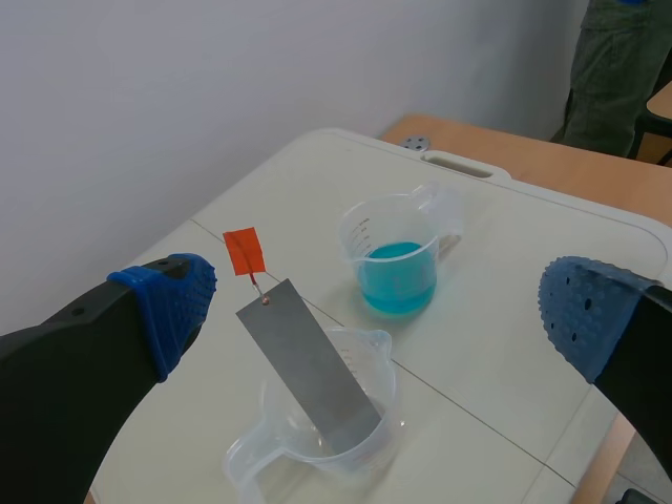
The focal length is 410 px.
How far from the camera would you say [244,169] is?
2.571ft

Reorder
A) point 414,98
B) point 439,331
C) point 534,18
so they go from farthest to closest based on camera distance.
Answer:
point 534,18, point 414,98, point 439,331

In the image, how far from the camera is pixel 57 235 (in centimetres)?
61.0

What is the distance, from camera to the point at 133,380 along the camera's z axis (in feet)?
0.283

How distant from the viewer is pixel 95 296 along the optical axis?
3.24 inches

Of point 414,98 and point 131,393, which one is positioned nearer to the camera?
point 131,393

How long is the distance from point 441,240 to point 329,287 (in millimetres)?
134

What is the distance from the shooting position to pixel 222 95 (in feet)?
2.297

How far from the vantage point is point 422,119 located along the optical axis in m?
1.021

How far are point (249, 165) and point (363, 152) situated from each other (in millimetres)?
271

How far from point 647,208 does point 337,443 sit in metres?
0.693

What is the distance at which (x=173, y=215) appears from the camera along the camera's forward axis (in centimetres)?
72.6

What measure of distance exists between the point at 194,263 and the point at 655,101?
3.443 ft

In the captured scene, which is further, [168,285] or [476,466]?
[476,466]

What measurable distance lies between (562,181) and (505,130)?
0.680m

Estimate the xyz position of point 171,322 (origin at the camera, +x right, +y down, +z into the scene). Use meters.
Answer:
(-0.040, 0.015, 0.097)

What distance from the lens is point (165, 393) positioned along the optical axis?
41.2cm

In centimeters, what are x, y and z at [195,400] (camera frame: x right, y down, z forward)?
(-13.9, 13.6, 39.8)

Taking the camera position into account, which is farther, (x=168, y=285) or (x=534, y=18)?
(x=534, y=18)

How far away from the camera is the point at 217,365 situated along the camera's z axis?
42.0 centimetres

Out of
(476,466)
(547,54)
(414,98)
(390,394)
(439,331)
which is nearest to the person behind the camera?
(390,394)

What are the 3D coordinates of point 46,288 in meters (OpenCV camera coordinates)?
(-0.449, 0.043, 0.628)

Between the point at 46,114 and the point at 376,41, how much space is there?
0.627 m
